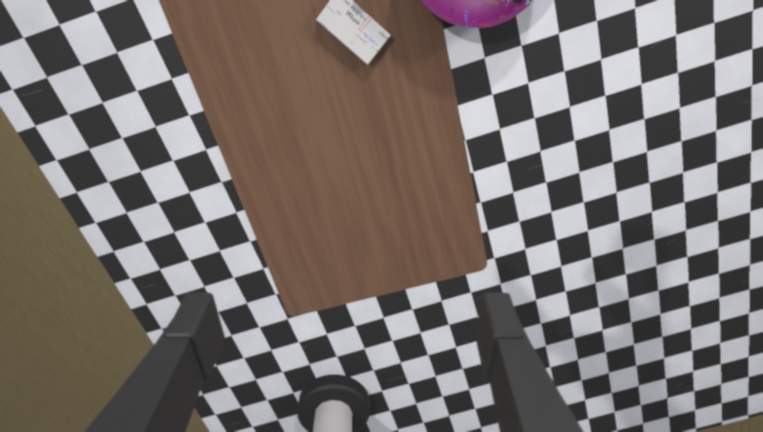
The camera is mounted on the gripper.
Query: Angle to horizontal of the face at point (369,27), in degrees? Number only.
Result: 0
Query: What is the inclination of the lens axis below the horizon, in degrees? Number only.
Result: 67
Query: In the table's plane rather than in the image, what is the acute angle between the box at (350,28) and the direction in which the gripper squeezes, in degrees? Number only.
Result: 40
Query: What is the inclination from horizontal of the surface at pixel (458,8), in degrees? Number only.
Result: 42
